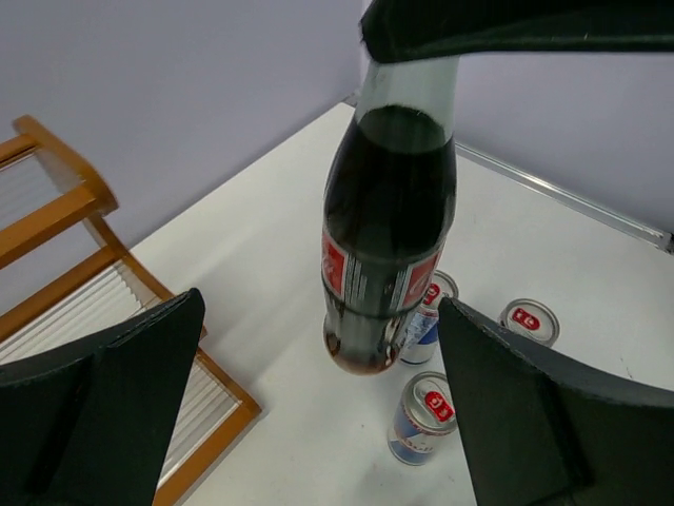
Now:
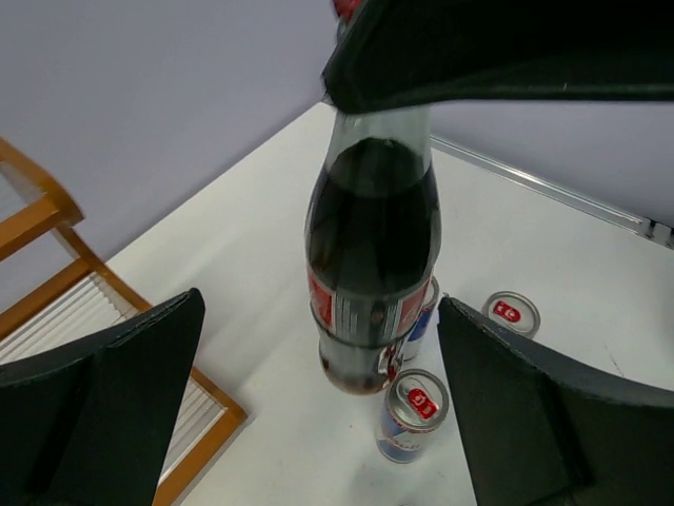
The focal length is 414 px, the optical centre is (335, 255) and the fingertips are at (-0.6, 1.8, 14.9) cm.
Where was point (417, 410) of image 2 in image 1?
[434, 413]
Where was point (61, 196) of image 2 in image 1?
[99, 185]
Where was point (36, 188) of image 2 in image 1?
[75, 176]
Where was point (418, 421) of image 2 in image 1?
[434, 423]
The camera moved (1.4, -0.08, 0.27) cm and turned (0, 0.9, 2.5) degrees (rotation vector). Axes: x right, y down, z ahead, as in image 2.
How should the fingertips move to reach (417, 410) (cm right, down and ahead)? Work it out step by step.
In image 1: (434, 413)
Lens distortion: small
With the camera's turn undone = (434, 413) rotated by (0, -0.9, -2.5) degrees = (434, 408)
Shift in x = 434 - 417 = 17 px
Pixels from centre = 434 - 335 = 99 px
Depth = (focal length * move right - pixels from centre * move ahead) / shift = (414 * 1.4 - 99 * 0.27) / 17 = (579.6 - 26.73) / 17 = 552.87 / 17 = 32.5 cm
Right of the camera = (x - centre x) * depth / focal length = (417 - 335) * 32.5 / 414 = 6.4 cm
Down from the camera = (y - centre y) * depth / focal length = (410 - 255) * 32.5 / 414 = 12.2 cm
Offset = (right, down, depth) - fingertips = (6.4, 12.2, 32.5) - (-0.6, 1.8, 14.9) = (7.0, 10.4, 17.6) cm
Between the fingers? no
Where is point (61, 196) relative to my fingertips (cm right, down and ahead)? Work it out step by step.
In image 1: (99, 185)
Lens distortion: small
With the camera's turn undone = (99, 185) rotated by (0, -0.9, -2.5) degrees = (87, 195)
Shift in x = 87 - 61 = 26 px
Pixels from centre = 87 - 335 = -248 px
Depth = (focal length * move right - pixels from centre * move ahead) / shift = (414 * 1.4 - (-248) * 0.27) / 26 = (579.6 - (-66.96)) / 26 = 646.56 / 26 = 24.9 cm
Right of the camera ≈ -16.7 cm
Down from the camera ≈ -3.6 cm
Offset = (right, down, depth) - fingertips = (-16.7, -3.6, 24.9) - (-0.6, 1.8, 14.9) = (-16.1, -5.4, 10.0) cm
Between the fingers? no
